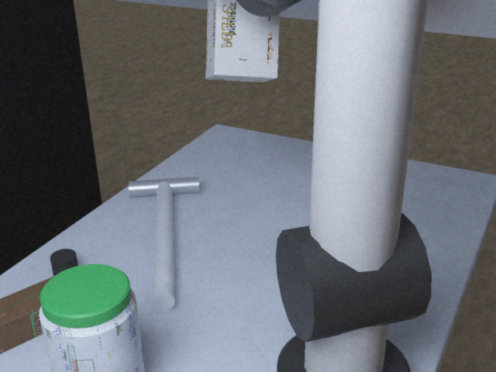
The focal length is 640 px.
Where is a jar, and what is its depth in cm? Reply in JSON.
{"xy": [91, 321], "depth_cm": 56.0}
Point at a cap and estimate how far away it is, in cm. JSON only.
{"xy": [63, 260], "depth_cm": 82.0}
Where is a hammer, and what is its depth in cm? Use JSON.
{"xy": [164, 230], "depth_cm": 88.6}
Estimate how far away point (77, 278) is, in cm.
60.4
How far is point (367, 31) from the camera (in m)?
0.44
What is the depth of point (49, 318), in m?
0.57
